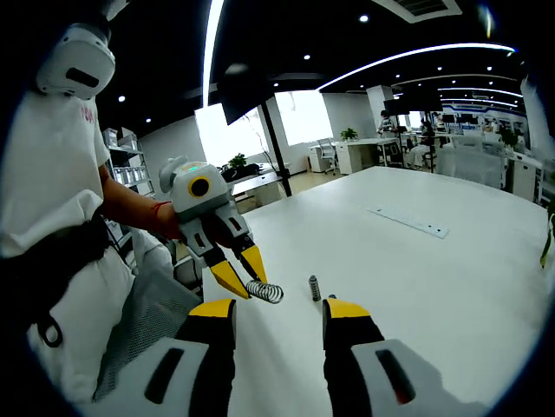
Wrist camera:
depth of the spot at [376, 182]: 82.5 cm
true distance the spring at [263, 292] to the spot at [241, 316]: 21.3 cm
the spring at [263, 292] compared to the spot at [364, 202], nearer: The spring at [263, 292]
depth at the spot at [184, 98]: 316.7 cm
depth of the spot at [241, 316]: 31.4 cm
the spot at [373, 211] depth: 56.4 cm
